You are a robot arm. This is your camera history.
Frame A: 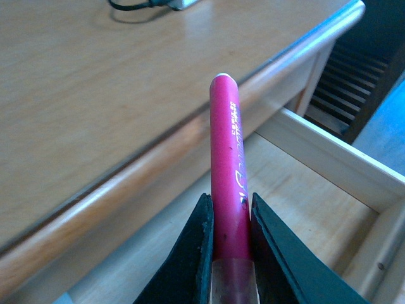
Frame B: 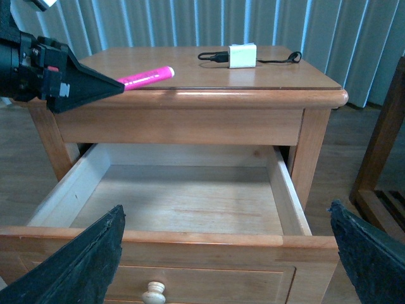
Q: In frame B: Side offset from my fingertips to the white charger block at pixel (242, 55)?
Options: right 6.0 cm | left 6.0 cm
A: right 6.0 cm
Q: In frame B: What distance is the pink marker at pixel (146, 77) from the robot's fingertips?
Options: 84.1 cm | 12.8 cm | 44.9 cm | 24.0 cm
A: 24.0 cm
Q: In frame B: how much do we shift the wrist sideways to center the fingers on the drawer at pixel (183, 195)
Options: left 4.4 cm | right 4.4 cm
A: left 4.4 cm
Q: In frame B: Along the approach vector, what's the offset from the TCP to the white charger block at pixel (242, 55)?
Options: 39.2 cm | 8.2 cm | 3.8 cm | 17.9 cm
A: 39.2 cm
